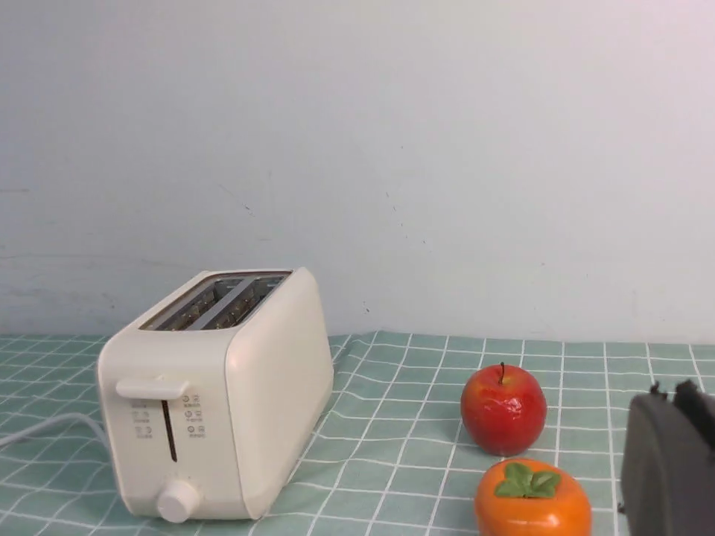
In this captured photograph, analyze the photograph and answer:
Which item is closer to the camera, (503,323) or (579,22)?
(579,22)

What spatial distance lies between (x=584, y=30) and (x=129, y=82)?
1.827ft

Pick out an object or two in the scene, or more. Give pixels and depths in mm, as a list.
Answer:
- toaster [228,388]: 529 mm

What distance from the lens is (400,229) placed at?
85.1 centimetres

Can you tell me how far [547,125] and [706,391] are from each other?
0.333 meters

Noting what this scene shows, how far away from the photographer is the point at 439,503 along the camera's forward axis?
582mm

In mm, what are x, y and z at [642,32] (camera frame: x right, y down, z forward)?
(291, -242, 681)

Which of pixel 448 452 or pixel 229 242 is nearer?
pixel 448 452

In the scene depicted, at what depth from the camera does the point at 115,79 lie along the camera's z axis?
2.929 ft

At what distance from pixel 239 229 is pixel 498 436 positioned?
0.480 m

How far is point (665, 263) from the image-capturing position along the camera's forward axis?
2.500 feet

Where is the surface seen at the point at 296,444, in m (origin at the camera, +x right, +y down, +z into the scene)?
(-0.058, 0.166, 0.639)

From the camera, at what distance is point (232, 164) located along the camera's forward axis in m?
0.888

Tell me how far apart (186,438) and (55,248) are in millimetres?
591

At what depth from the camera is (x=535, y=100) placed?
739mm

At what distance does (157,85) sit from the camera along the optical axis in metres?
0.877

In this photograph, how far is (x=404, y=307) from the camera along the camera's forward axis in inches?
35.21

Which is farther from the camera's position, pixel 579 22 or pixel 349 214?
pixel 349 214
